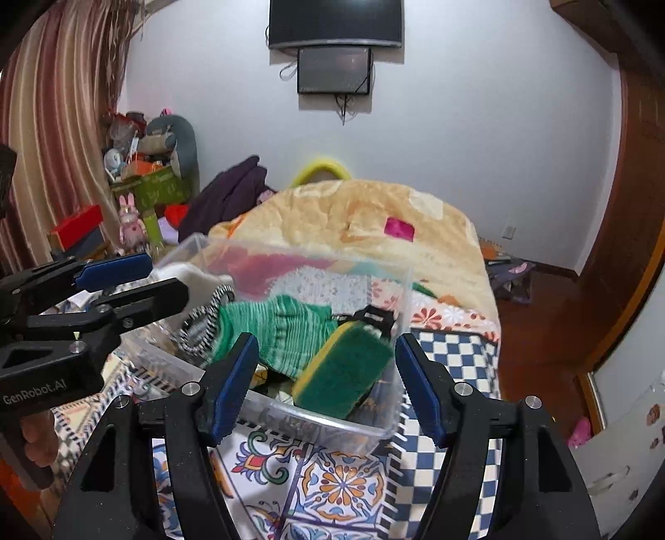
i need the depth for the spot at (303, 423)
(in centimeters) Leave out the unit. 13.3
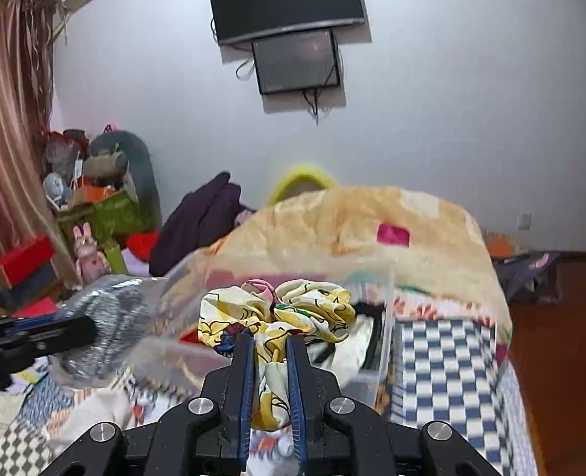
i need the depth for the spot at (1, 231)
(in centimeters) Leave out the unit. 123.1
